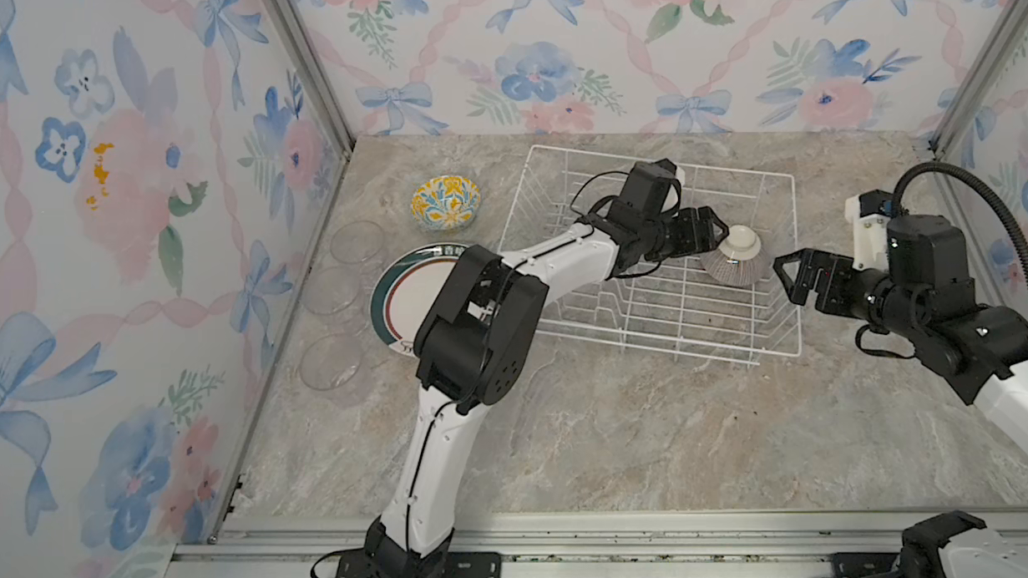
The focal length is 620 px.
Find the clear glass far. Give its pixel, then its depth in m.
(356, 243), 1.063 m
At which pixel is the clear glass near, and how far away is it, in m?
(650, 340), 0.872 m
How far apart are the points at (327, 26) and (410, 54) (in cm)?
13.8
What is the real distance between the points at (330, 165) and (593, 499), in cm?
81.1
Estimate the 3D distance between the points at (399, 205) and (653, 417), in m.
0.59
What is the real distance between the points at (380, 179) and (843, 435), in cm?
89.7
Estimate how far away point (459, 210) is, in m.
1.11
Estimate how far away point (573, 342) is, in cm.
95.9
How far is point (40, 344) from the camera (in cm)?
58.0
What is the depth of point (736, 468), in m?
0.85
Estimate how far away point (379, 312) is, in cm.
94.4
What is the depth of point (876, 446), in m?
0.86
